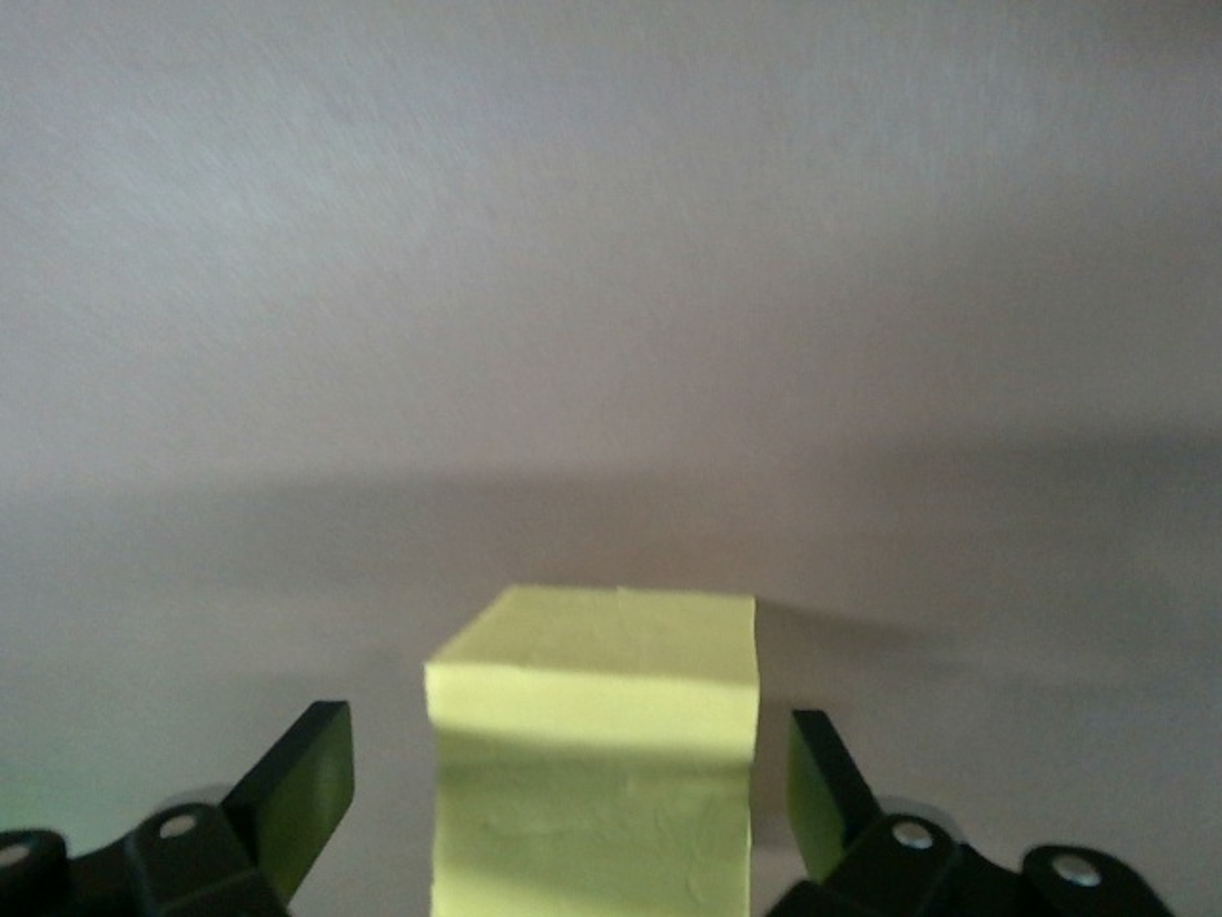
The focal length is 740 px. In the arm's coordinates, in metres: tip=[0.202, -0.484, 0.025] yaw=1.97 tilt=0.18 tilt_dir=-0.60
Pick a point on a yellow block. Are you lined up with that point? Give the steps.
Yellow block: pixel (592, 711)
Spot straight below the gripper: (570, 746)
Gap right in the picture: about 0.010 m
Gap up in the picture: about 0.022 m
Picture right, in the arm's axes = (cos(yaw), sin(yaw)) = (cos(1.97), sin(1.97)) = (-0.389, 0.921)
Picture up, in the arm's axes = (-sin(yaw), cos(yaw)) = (-0.921, -0.389)
Move = gap right * picture right + gap up * picture up = 0.010 * (-0.389, 0.921) + 0.022 * (-0.921, -0.389) = (-0.024, 0.001) m
New position = tip + move = (0.202, -0.484) + (-0.024, 0.001) = (0.178, -0.483) m
Distance to move = sqrt((-0.024)^2 + 0.001^2) = 0.024 m
Lined up (within 0.02 m)? 0.024 >= 0.02, so no
